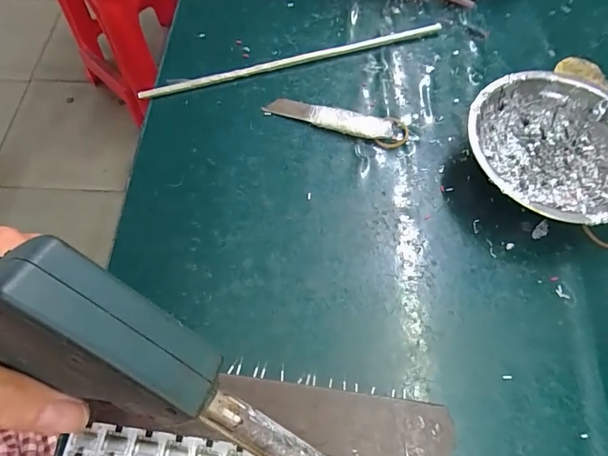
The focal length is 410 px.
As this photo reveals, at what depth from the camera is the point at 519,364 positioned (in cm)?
25.8

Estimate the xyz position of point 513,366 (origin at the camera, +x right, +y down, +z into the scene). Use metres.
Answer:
(0.131, 0.087, 0.257)

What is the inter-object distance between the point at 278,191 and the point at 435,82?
6.68 inches

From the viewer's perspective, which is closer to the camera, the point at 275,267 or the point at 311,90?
the point at 275,267

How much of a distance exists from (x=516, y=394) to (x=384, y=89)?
0.814 feet

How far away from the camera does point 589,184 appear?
307 millimetres

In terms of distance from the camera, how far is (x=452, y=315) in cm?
27.2

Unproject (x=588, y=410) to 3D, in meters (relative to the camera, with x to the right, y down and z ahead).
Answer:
(0.171, 0.109, 0.246)

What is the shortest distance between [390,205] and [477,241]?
6.7 cm

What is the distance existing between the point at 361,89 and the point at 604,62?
22.7 centimetres

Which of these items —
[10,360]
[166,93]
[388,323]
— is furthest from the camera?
[166,93]

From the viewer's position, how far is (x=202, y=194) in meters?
0.309

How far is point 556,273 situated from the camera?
0.932 ft

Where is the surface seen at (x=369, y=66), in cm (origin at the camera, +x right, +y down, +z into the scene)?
(5.8, -14.2, 36.1)

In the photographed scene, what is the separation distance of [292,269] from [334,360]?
2.62 inches

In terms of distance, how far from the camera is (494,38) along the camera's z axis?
378 millimetres

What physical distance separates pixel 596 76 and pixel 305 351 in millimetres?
343

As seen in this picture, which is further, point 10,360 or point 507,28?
point 507,28

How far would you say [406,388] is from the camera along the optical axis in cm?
25.0

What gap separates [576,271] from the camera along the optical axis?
0.286 metres

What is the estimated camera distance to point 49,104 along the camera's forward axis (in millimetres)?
1435

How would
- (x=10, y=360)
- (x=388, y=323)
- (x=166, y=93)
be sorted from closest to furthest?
(x=10, y=360)
(x=388, y=323)
(x=166, y=93)
